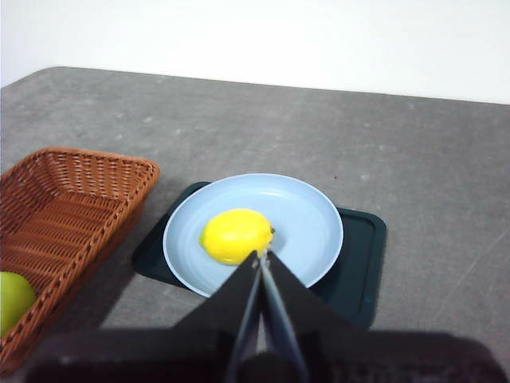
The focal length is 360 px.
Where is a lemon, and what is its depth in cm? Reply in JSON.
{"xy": [237, 231], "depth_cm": 36.5}
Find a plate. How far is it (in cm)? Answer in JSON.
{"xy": [305, 219], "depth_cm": 43.2}
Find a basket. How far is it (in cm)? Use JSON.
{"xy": [72, 203], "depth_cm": 49.0}
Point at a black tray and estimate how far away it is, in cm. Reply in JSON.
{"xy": [349, 286], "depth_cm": 36.9}
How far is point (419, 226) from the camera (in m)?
0.436
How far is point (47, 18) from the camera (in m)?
0.859
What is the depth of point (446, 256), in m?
0.399
